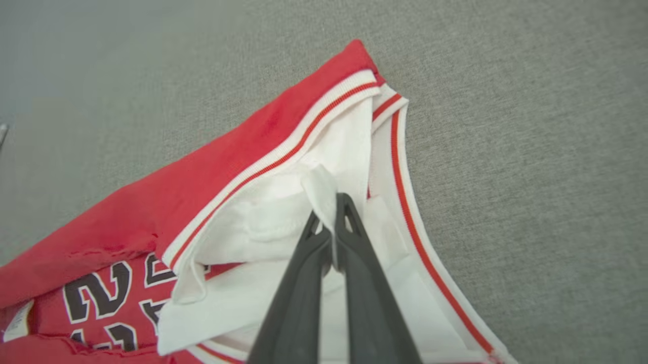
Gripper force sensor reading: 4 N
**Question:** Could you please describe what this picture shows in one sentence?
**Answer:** A dark two-fingered gripper is pinching the white fabric of a crumpled red and white jersey lying on a grey textured surface.

**Question:** What distance is the garment at (243, 187) from the camera at?
**Answer:** 13.1 cm

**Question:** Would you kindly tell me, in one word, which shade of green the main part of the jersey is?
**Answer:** Red

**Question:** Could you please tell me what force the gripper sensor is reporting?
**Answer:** The gripper force sensor is reporting 4 N.

**Question:** What's the depth to the spot at (78, 346)?
**Answer:** 17.0 cm

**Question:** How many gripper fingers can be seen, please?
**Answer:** There are two gripper fingers in view.

